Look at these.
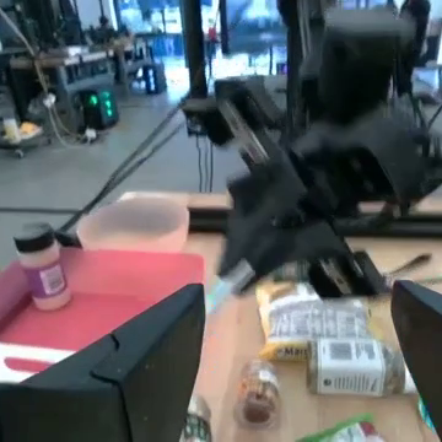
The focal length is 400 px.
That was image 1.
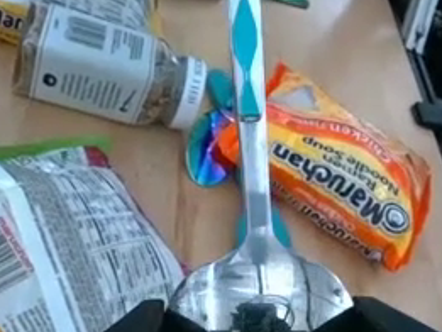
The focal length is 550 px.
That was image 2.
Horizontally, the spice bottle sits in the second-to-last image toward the right.
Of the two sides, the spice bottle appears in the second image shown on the left.
